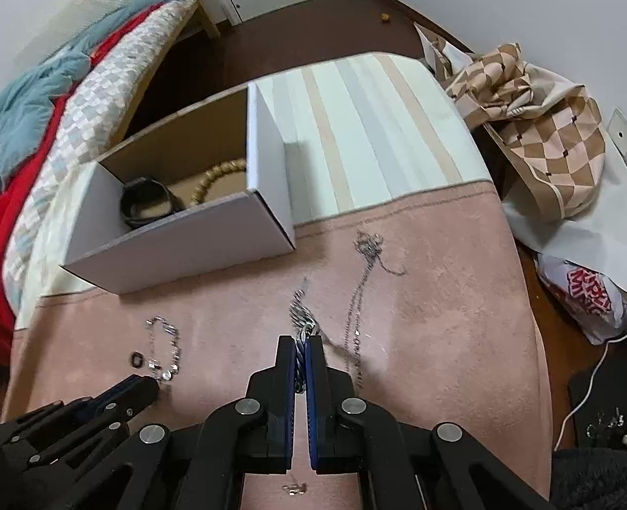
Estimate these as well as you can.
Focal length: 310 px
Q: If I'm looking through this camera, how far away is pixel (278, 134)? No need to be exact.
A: approx. 10 in
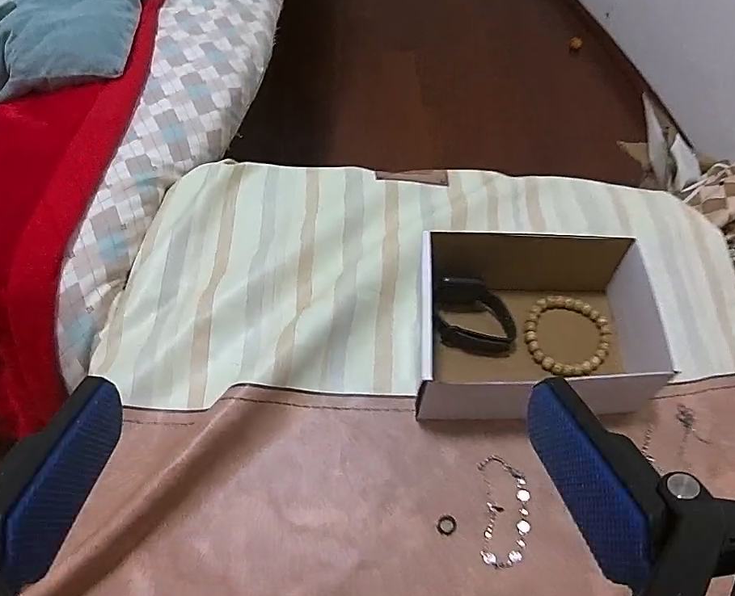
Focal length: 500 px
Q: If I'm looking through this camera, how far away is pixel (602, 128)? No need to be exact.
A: approx. 50 in
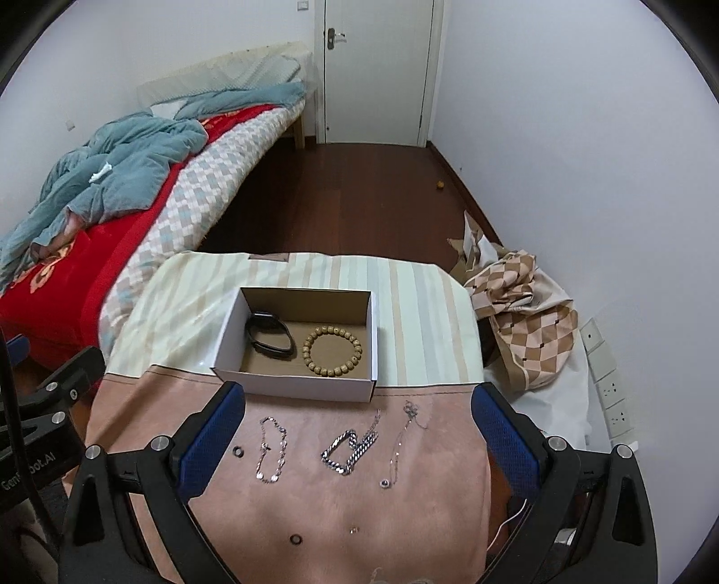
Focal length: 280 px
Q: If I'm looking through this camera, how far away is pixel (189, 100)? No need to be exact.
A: approx. 55 in
